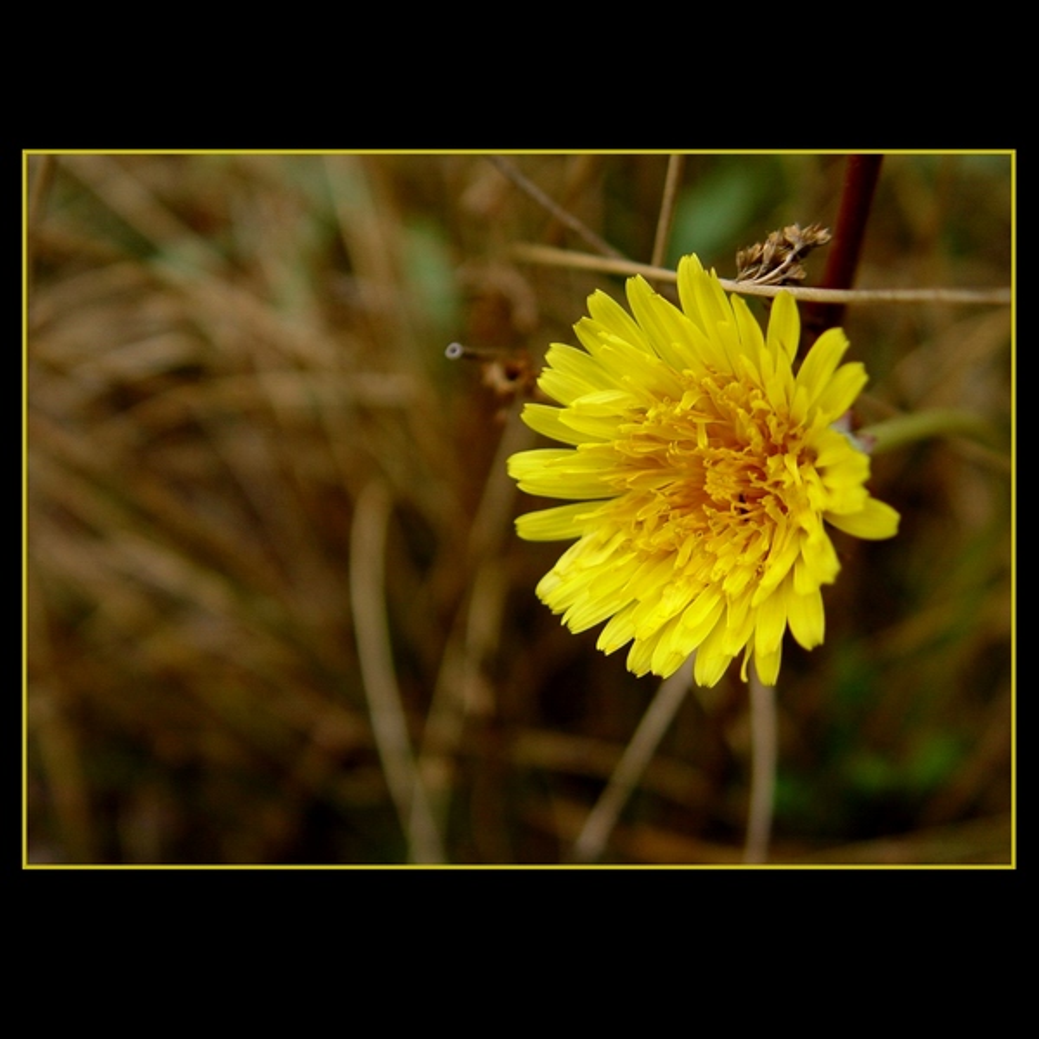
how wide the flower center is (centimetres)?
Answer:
1.4
